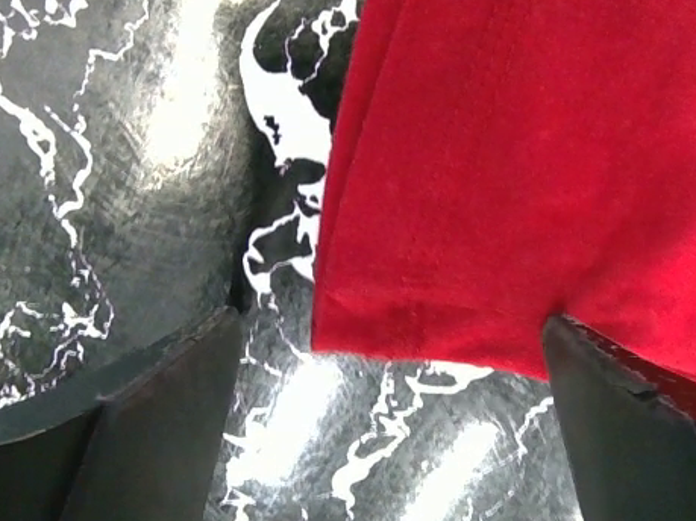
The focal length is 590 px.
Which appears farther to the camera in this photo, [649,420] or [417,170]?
[417,170]

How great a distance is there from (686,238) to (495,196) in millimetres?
47

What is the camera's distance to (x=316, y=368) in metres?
0.166

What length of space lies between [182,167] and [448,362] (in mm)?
82

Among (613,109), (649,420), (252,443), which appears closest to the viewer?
(649,420)

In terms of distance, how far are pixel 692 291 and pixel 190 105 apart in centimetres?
12.6

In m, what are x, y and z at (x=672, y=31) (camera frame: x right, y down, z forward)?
(0.064, -0.046, 0.111)

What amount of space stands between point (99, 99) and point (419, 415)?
0.117 metres

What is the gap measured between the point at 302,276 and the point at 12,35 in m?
0.080

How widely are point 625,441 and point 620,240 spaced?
0.053m

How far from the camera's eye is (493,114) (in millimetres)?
122

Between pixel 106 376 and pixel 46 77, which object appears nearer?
pixel 106 376

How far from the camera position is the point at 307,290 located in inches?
6.01

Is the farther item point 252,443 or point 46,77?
point 252,443

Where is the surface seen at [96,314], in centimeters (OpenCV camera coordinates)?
(-6.6, 1.4, 16.1)

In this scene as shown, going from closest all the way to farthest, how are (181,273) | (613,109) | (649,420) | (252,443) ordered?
(649,420)
(613,109)
(181,273)
(252,443)

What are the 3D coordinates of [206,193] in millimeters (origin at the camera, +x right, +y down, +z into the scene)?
(-33, -16, 141)

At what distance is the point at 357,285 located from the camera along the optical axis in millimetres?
142

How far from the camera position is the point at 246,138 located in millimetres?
133

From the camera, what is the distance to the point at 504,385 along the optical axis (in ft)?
0.540

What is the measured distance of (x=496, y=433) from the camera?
0.174 metres

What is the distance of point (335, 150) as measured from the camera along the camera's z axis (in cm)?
12.9

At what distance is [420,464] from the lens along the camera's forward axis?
18.3 centimetres
